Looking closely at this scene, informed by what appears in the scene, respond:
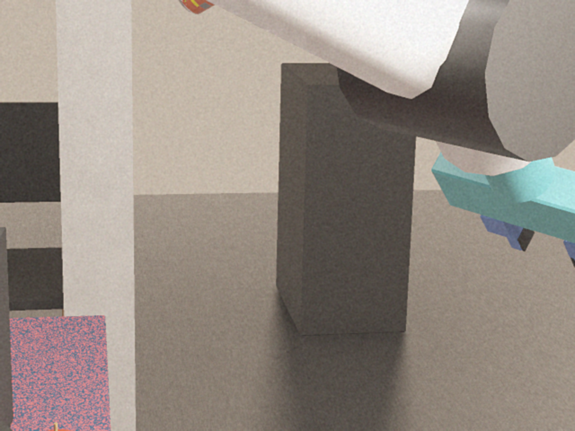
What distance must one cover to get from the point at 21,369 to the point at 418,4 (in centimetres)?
63.5

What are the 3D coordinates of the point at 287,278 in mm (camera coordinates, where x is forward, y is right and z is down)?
(3997, 2, 218)

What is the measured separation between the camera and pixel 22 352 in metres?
1.14

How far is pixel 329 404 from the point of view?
3.27m

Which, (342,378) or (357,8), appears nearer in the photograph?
(357,8)

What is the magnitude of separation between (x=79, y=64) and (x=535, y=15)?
197.6 centimetres

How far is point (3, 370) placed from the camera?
37.09 inches

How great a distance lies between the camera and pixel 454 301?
13.634 ft

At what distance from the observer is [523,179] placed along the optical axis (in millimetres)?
766

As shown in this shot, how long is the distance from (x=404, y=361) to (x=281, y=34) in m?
3.04

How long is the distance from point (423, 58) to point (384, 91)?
5.3 centimetres

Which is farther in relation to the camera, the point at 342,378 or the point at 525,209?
the point at 342,378

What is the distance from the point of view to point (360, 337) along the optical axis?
12.422ft

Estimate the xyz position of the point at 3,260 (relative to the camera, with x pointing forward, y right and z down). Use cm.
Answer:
(93.8, -22.9, 3.7)

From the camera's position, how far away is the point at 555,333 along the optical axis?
12.673 feet

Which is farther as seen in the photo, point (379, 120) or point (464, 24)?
point (379, 120)

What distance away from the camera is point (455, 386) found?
3.41 m

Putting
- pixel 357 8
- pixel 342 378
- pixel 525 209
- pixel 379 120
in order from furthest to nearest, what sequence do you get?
pixel 342 378, pixel 525 209, pixel 379 120, pixel 357 8

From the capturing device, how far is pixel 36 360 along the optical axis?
112.1 cm

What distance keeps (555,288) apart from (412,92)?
3.79m

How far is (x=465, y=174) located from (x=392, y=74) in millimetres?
198

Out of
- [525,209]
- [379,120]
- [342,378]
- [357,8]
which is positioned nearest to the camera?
[357,8]

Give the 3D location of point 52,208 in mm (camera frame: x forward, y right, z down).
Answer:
(5259, -1062, -30)
